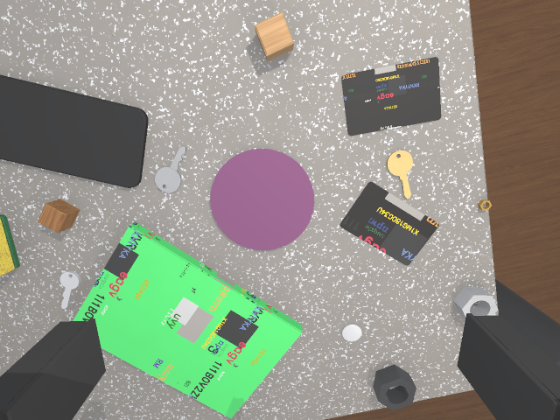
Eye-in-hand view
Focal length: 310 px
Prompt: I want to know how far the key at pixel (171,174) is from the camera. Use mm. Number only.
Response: 294

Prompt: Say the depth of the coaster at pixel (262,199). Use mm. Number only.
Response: 299

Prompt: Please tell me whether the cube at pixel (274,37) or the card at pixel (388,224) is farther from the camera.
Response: card

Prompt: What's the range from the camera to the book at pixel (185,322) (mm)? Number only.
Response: 325

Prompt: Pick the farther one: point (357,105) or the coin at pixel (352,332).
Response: coin at pixel (352,332)

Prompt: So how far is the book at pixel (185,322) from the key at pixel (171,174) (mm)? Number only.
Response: 156

